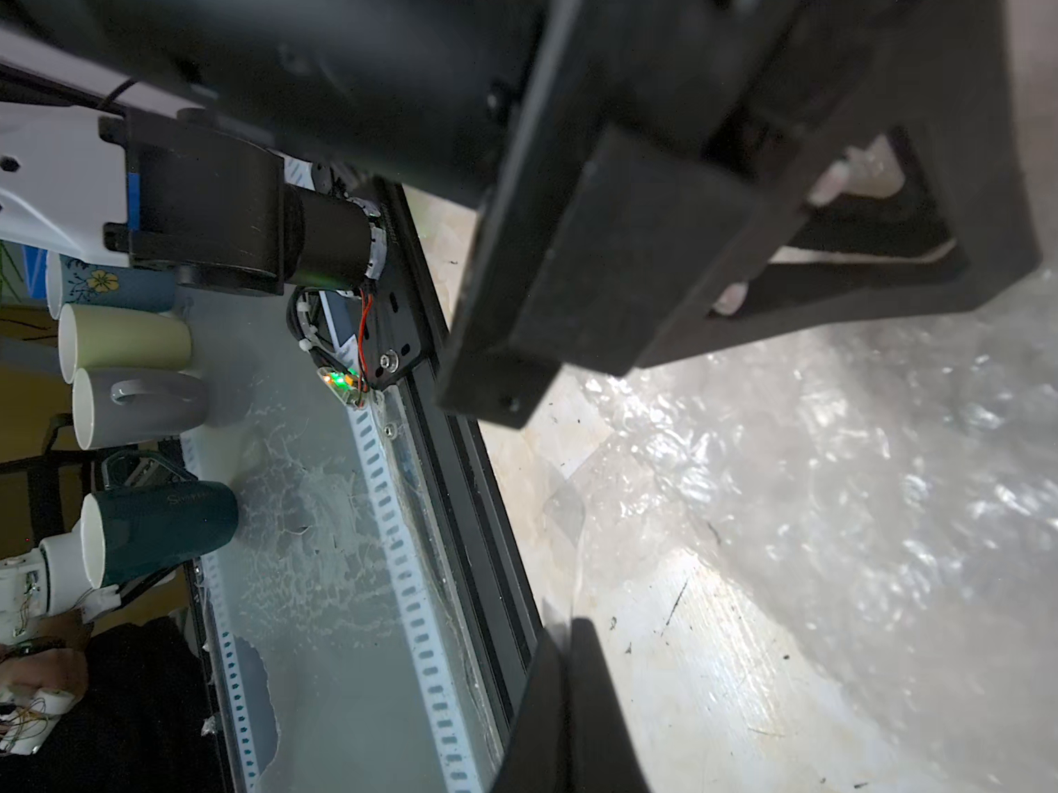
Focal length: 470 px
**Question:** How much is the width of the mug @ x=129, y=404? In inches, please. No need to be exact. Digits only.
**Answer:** 3

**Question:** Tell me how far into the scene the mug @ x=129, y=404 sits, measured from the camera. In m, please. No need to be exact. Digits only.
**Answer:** 0.48

